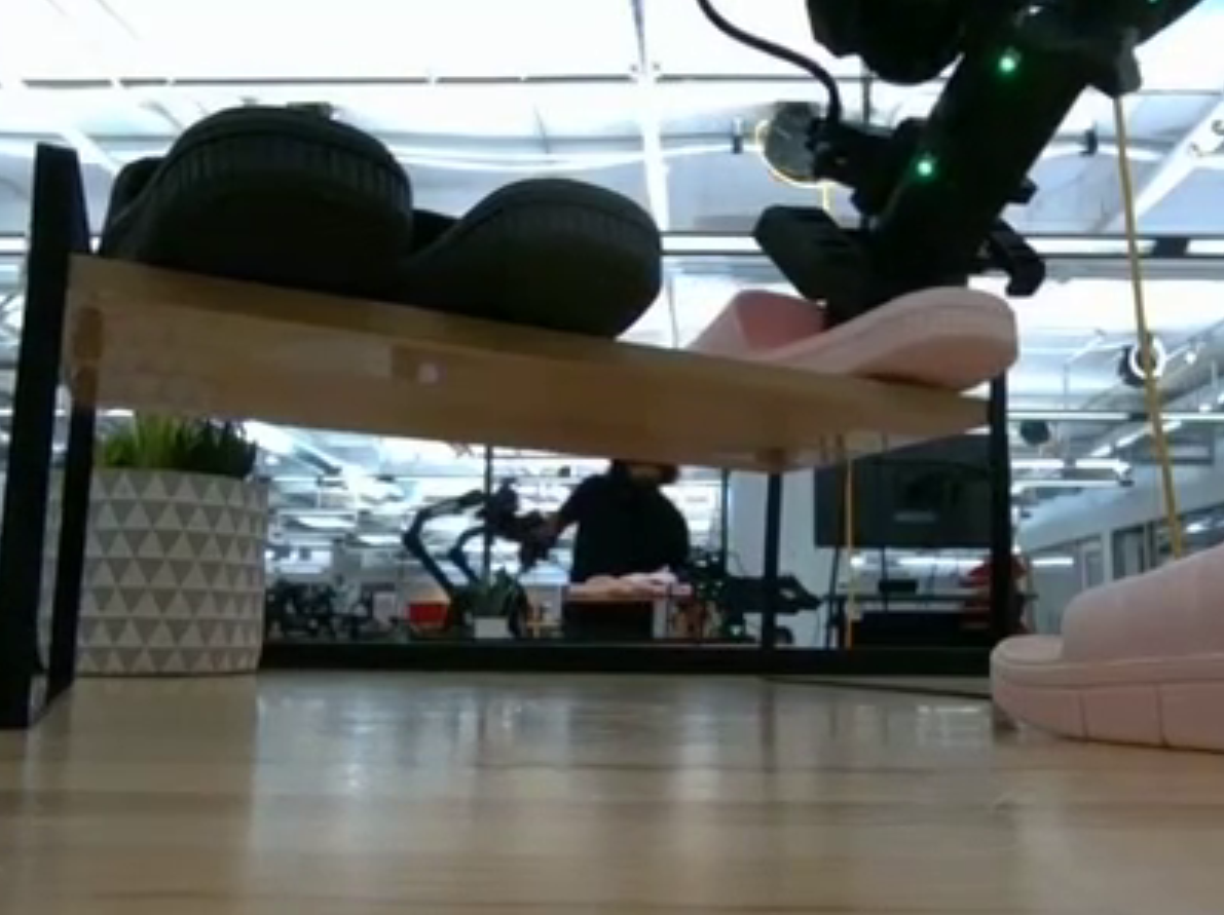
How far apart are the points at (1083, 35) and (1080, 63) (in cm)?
1.4
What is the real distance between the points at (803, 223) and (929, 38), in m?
0.10
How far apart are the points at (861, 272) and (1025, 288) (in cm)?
13.0
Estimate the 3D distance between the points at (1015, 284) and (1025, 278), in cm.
0.8
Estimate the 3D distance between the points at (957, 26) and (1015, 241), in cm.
13.5
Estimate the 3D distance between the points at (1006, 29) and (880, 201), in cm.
10.1
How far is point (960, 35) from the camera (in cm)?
47.8
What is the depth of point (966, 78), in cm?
46.0
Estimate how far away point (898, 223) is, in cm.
50.3
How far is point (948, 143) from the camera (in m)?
0.47
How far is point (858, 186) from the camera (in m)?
0.52
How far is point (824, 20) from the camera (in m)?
0.50
